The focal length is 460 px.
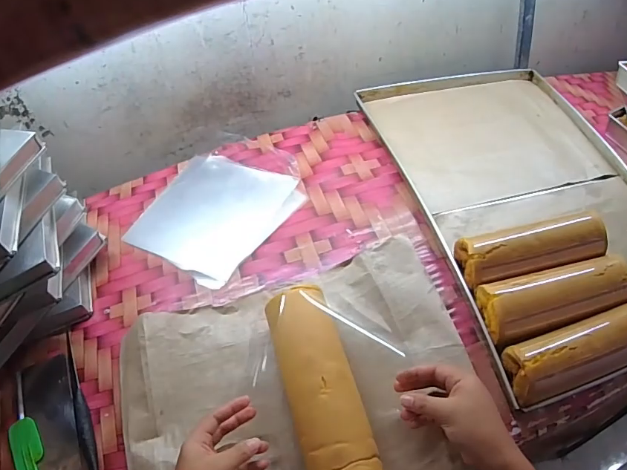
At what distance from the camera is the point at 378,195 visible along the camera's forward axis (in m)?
0.677

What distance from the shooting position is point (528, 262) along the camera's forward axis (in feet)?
1.682

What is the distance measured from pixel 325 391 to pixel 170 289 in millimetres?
284

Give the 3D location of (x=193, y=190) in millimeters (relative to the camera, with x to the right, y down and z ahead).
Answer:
(-194, -76, 728)

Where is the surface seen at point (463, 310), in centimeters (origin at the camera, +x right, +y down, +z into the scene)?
(19.4, 9.1, 56.0)

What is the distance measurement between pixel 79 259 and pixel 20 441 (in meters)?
0.277

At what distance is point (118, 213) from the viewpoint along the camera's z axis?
0.720m

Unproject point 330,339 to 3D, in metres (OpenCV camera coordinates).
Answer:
(0.019, 0.109, 0.471)

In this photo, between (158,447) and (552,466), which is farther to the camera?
(552,466)

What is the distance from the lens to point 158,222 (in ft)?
2.258

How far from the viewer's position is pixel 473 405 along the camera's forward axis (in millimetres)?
381

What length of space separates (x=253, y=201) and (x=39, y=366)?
418 mm

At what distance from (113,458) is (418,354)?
1.245 feet

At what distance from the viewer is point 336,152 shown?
2.450ft

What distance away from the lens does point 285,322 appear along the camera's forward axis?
0.488 meters

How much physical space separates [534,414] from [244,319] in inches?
14.57

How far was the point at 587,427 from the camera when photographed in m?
0.852

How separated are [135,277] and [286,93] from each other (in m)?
0.432

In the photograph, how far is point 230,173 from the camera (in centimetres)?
73.9
